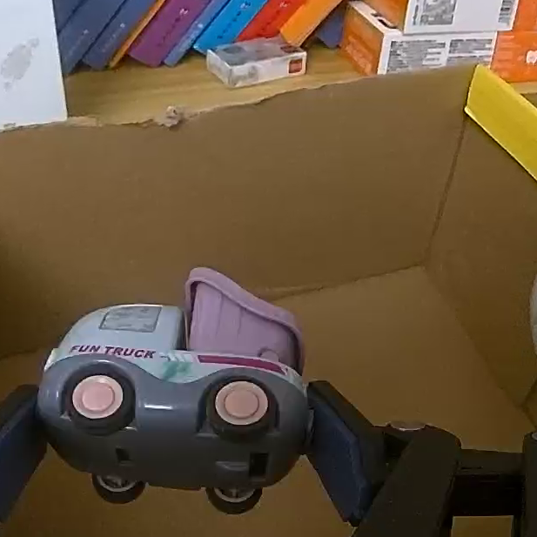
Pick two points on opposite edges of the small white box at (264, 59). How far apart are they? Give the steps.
True size ≈ 6.1 cm
Opposite edges: (210, 69), (306, 53)
Apparent size = sqrt((306 - 210)^2 + (69 - 53)^2) = 97 px
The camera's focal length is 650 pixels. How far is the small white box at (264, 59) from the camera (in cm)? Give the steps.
Distance from the camera = focal length * true size / apparent size = 650 * 6.1 / 97 = 40.9 cm
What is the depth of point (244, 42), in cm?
39.5
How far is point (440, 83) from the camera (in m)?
0.245
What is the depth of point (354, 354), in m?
0.284
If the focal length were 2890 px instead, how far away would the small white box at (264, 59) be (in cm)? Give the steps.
Distance from the camera = focal length * true size / apparent size = 2890 * 6.1 / 97 = 181.7 cm
